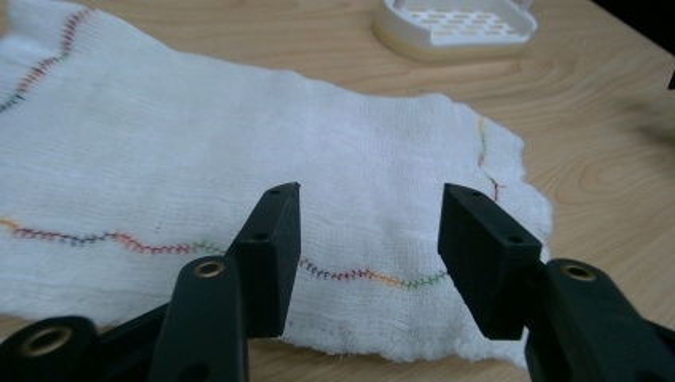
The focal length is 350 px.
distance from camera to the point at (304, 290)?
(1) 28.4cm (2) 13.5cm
(2) 13.5cm
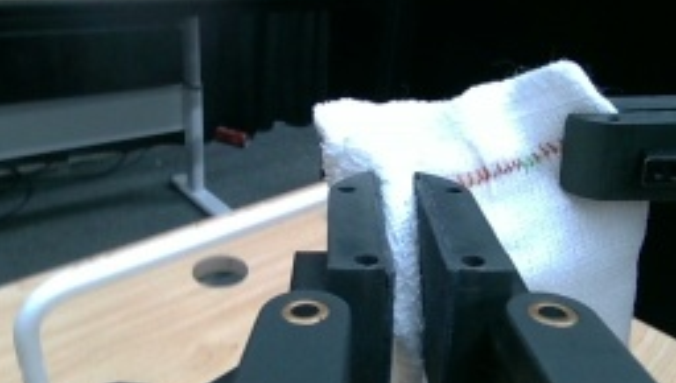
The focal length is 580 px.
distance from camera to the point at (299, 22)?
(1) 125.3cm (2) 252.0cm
(2) 252.0cm
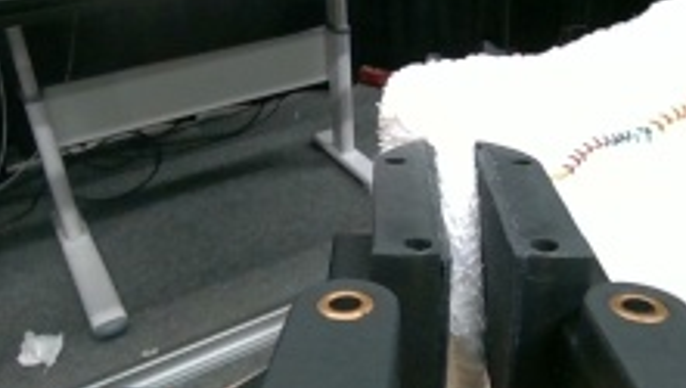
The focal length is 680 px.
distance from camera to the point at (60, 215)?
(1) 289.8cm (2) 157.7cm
(2) 157.7cm
